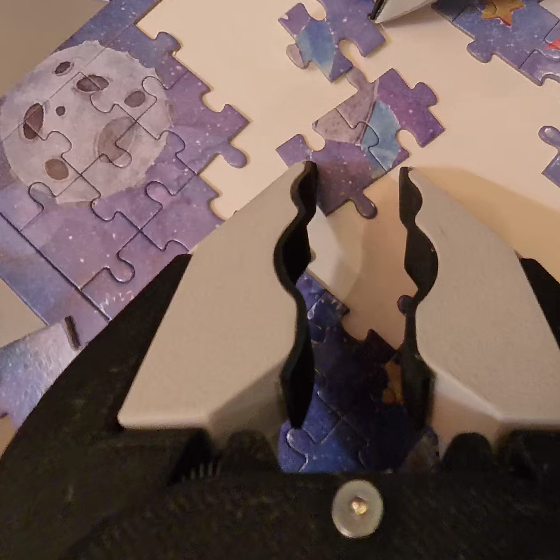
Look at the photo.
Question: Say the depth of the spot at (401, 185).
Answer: I'd estimate 5.3 in.

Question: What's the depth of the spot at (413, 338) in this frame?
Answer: Approximately 3.0 in.

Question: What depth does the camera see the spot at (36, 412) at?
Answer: About 3.0 in.

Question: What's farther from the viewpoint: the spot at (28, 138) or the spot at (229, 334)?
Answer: The spot at (28, 138), by depth.

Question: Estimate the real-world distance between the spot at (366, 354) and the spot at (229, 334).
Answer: Approximately 2.9 in.

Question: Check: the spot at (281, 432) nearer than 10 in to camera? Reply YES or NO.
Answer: YES

